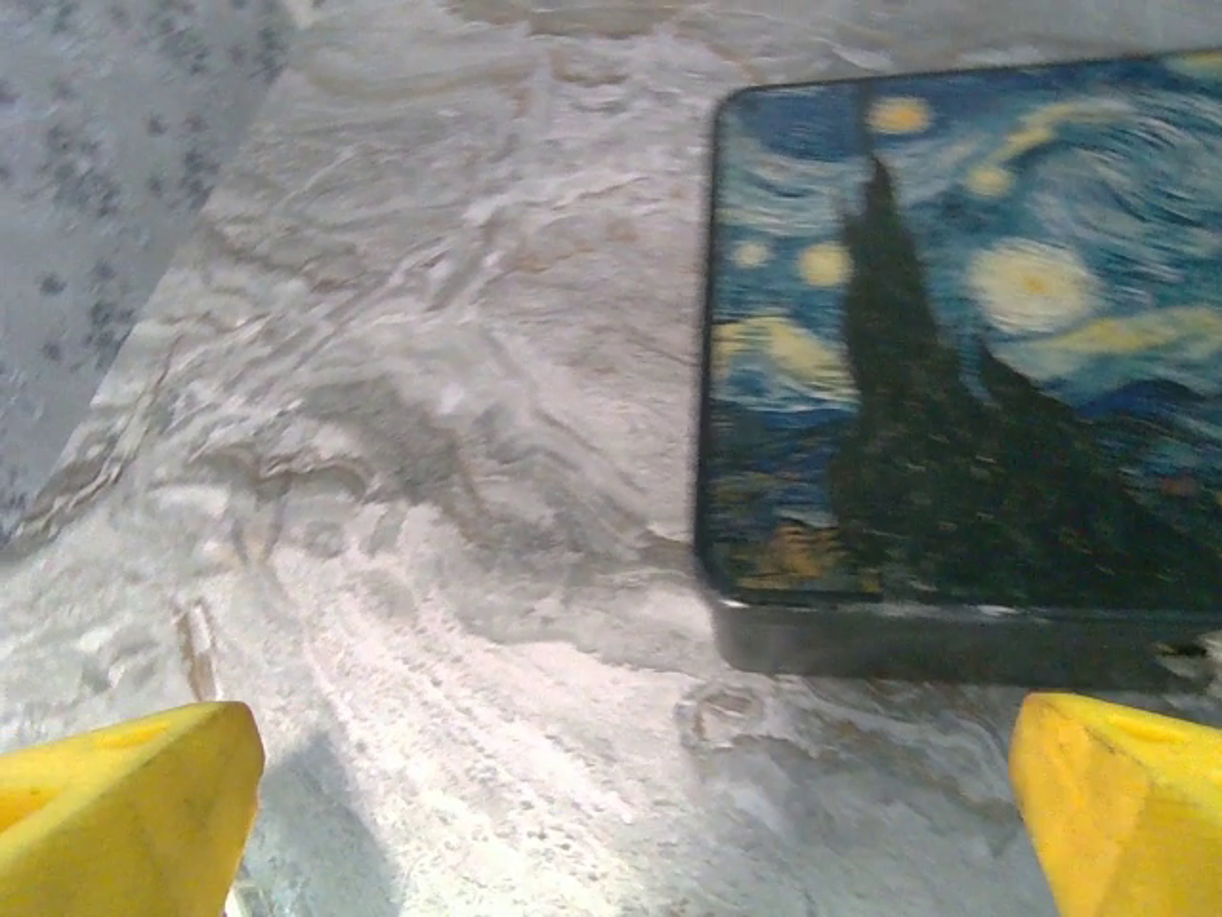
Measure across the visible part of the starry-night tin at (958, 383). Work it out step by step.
True span ≈ 18.9 cm
Edge pixels: (958, 73), (958, 681)
Span in pixels = 681 - 73 = 608 px
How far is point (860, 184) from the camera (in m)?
0.222
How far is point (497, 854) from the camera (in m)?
0.233
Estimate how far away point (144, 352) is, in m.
0.358
